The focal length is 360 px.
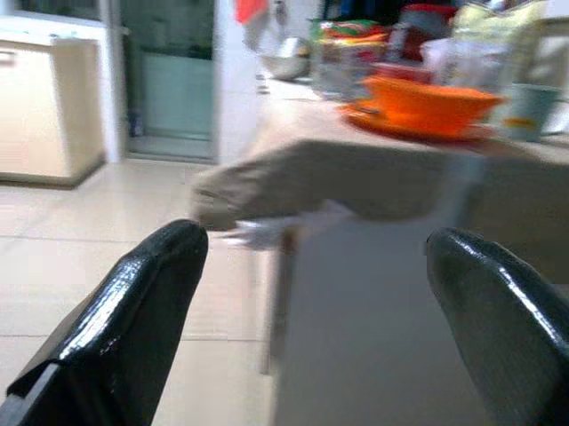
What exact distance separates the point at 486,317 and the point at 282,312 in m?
0.464

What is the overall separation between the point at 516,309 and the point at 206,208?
1.122 feet

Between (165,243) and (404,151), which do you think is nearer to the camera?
(165,243)

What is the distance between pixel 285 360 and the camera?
56.0 cm

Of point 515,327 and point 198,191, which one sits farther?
point 198,191

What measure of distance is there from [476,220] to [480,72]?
0.416 meters

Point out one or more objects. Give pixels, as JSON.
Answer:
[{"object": "pale green door", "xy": [168, 81]}]

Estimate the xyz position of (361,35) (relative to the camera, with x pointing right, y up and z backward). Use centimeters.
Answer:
(16.5, 38.6, -78.2)

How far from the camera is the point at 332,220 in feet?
1.400

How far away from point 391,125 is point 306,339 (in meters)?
0.331

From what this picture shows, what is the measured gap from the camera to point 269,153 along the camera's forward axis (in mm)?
390

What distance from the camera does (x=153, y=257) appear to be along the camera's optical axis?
0.073m

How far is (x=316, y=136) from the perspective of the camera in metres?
0.399

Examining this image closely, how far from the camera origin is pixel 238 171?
393 mm

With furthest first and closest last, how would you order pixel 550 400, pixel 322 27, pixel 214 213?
pixel 322 27 → pixel 214 213 → pixel 550 400

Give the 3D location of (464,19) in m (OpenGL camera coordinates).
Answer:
(0.372, 0.400, -0.744)

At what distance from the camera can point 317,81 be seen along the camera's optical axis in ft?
2.547

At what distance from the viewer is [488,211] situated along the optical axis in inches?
17.67
